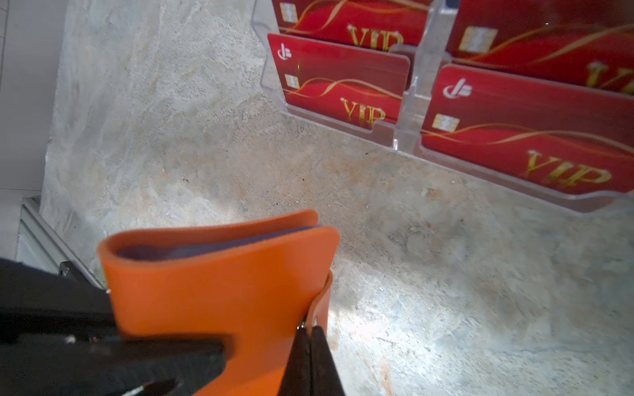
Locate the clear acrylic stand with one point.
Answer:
[395,137]

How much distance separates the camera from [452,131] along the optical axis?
11.5 cm

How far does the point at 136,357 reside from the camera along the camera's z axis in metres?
0.066

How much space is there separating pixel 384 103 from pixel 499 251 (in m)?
0.103

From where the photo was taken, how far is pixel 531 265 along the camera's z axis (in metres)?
0.122

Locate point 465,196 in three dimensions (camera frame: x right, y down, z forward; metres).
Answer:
(0.096, -0.009, 0.134)

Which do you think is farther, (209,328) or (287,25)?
(287,25)

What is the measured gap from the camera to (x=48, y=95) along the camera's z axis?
40.3 centimetres

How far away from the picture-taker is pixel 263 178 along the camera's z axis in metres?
0.196

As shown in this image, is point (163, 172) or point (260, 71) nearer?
point (260, 71)

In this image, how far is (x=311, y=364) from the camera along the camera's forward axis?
7.3 centimetres

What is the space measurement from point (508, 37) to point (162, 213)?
0.996 feet

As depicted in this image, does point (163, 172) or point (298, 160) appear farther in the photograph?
point (163, 172)

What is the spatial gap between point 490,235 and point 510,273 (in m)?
0.022

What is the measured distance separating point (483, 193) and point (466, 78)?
0.218 ft

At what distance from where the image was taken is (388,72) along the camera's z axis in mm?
110

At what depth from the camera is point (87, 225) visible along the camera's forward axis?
1.097 ft

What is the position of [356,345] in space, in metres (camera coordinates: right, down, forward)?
(0.037, 0.090, 0.163)
